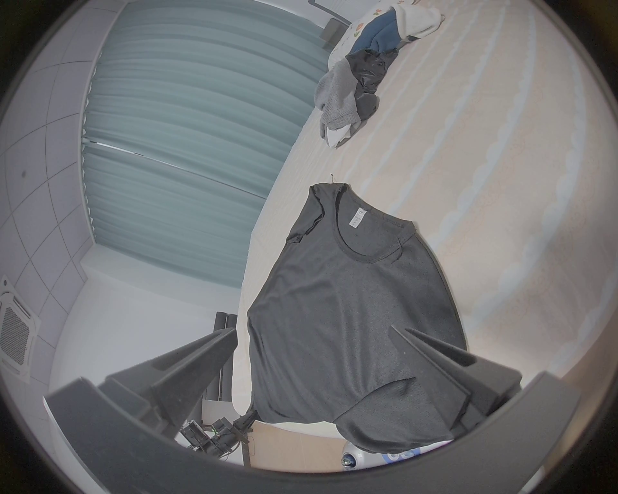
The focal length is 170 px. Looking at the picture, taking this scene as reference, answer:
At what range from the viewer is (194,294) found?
2.08 m

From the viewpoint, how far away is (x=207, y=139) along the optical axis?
3.925 ft

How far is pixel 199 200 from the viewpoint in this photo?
1554mm

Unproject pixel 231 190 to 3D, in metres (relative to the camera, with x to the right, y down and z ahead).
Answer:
(-0.791, -0.576, 1.563)

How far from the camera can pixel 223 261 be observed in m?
2.18

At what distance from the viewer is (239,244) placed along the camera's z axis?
2.03 m

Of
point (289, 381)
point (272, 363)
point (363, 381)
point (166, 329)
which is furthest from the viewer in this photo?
point (166, 329)

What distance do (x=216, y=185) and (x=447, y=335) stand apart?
6.144 feet

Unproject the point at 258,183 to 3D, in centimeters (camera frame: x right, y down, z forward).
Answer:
(-49.7, -63.5, 157.1)

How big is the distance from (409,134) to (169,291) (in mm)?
2782

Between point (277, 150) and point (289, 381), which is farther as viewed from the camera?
point (277, 150)

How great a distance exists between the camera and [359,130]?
0.33 meters

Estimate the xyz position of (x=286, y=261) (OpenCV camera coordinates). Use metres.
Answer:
(-0.063, 0.041, 0.467)

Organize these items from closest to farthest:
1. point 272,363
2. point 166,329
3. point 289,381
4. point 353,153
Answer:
point 289,381 < point 353,153 < point 272,363 < point 166,329

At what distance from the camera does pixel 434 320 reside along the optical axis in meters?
0.12

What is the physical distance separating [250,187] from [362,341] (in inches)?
67.05

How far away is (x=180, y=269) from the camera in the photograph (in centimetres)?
208.0

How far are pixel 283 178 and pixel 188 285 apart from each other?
2188mm

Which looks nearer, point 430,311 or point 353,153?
point 430,311

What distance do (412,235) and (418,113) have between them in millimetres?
203

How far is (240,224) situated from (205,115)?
1.18 m

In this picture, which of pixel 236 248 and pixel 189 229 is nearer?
pixel 189 229

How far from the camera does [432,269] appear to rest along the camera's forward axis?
0.437ft
